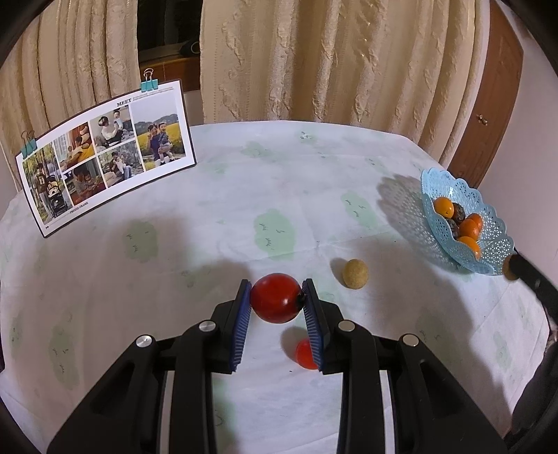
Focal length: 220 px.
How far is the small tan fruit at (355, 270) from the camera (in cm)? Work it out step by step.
Real size ≈ 2.8 cm
Endpoints: (355, 258), (355, 289)
Apparent size = 289 − 258 = 31 px
Depth = focal length × real size ÷ apparent size = 220 × 2.8 ÷ 31 = 19.9 cm
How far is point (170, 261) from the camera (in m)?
0.195
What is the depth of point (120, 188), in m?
0.250
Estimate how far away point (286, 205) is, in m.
0.264
